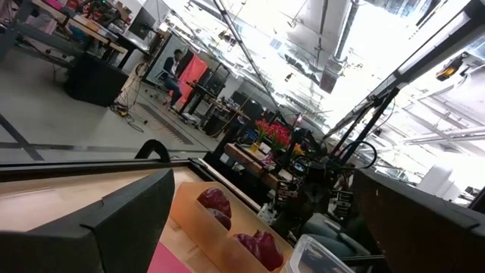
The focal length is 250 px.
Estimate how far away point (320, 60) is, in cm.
493.3
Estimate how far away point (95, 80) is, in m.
3.135
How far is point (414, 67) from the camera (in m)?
2.246
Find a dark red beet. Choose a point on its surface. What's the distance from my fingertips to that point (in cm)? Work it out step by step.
Where the fingertips would meet: at (266, 181), depth ≈ 11.0 cm
Dark red beet: at (213, 199), depth ≈ 50.7 cm
Ahead = object depth - fingertip depth = 50.7 - 11.0 = 39.7 cm
Right of the fingertips ≈ -7.3 cm
Down from the fingertips ≈ 10.7 cm
Total distance = √(ahead² + right² + down²) = √(39.7² + (-7.3)² + 10.7²) = 41.8 cm
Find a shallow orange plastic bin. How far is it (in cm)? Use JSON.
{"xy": [226, 252], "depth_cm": 43.3}
